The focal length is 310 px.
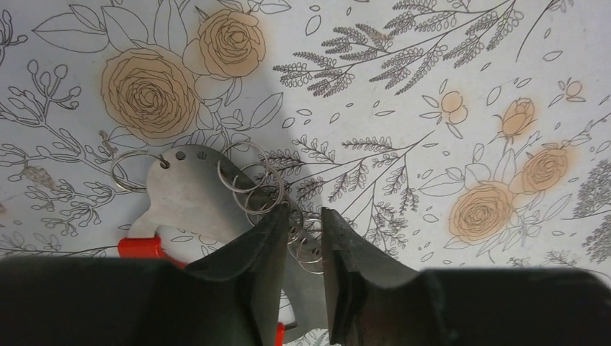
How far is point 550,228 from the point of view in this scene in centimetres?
18.9

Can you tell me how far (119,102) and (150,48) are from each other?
0.03 metres

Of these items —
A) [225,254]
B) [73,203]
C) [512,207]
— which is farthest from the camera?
[512,207]

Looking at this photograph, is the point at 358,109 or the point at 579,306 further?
the point at 358,109

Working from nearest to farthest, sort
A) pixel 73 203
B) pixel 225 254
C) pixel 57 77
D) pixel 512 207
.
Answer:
pixel 225 254 < pixel 57 77 < pixel 73 203 < pixel 512 207

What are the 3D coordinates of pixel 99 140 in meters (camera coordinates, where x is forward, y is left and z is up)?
(0.135, 0.091, 0.016)

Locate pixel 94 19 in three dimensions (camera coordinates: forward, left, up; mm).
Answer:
(116, 80, 60)

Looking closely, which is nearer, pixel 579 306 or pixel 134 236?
pixel 579 306

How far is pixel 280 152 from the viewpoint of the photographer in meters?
0.15

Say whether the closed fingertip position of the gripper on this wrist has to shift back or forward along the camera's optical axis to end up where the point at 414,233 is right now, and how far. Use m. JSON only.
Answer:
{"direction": "forward", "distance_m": 0.028}

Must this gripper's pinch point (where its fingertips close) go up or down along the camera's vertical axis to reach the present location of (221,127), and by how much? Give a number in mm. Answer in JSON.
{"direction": "up", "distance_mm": 40}

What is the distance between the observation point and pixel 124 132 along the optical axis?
0.13m

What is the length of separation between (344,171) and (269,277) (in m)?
0.08

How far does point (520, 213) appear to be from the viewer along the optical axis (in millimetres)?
181

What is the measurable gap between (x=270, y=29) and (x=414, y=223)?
0.409 feet

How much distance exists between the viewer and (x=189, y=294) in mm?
39

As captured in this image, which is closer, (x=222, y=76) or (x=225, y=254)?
(x=225, y=254)

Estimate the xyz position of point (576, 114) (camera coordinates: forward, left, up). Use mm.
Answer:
(158, -139, 32)

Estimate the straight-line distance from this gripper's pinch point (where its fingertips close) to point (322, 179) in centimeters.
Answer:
2.1

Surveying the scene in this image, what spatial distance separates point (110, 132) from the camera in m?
0.13

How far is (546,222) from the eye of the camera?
0.19 metres

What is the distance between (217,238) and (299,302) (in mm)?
66

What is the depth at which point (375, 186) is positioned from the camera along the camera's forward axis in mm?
161

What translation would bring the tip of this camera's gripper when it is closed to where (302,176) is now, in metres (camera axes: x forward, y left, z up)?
(0.004, 0.000, 0.019)

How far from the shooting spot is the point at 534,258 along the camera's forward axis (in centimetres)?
19.8

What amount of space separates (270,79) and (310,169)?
46 mm

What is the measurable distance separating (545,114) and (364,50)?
0.10 meters
